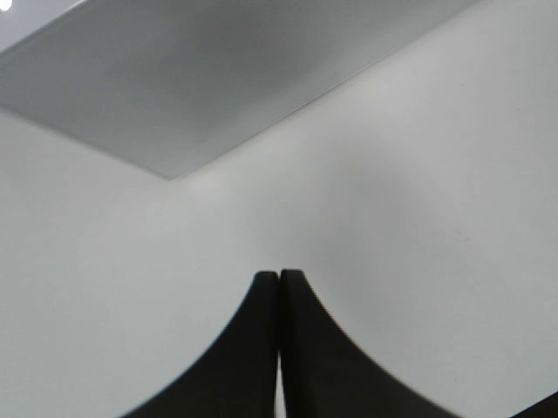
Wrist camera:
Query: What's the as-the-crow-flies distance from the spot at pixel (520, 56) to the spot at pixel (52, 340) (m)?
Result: They're about 0.490 m apart.
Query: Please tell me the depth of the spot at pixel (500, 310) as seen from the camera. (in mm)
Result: It's 357 mm away.
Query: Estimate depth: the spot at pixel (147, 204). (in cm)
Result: About 40.3 cm from the camera.
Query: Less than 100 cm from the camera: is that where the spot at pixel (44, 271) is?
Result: yes
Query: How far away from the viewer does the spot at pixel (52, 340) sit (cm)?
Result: 39.6 cm.
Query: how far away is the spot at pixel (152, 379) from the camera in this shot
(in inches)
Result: 15.0 in.
